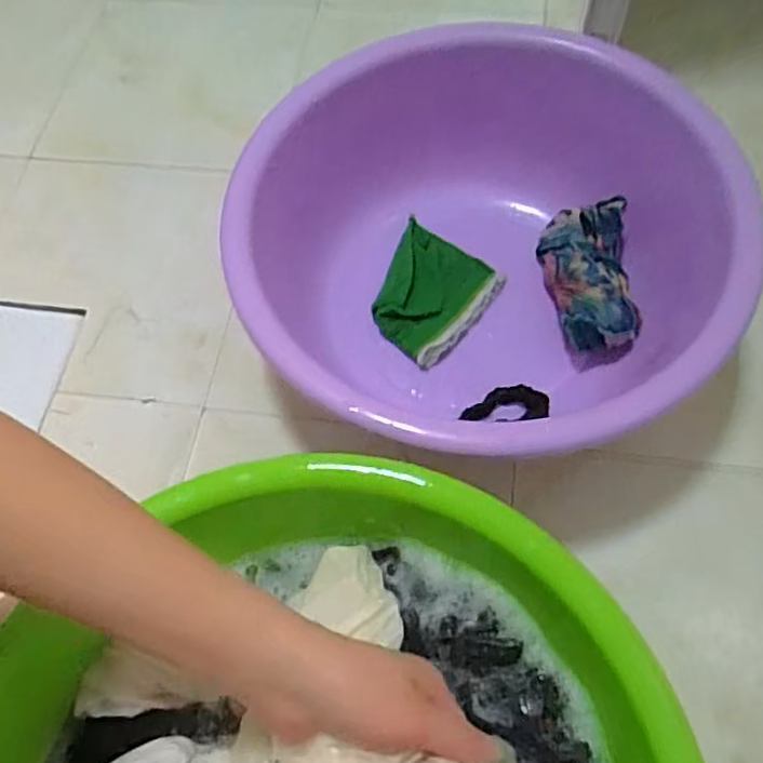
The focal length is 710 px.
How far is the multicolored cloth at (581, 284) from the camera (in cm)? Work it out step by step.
Endpoints: (578, 207), (596, 354)
Real size ≈ 14.1 cm
Apparent size = sqrt((596 - 578)^2 + (354 - 207)^2) = 148 px
Distance = focal length * real size / apparent size = 710 * 14.1 / 148 = 67.6 cm
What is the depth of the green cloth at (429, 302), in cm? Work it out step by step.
Endpoints: (460, 248), (391, 343)
Real size ≈ 11.8 cm
Apparent size = sqrt((460 - 391)^2 + (343 - 248)^2) = 117 px
Distance = focal length * real size / apparent size = 710 * 11.8 / 117 = 71.6 cm
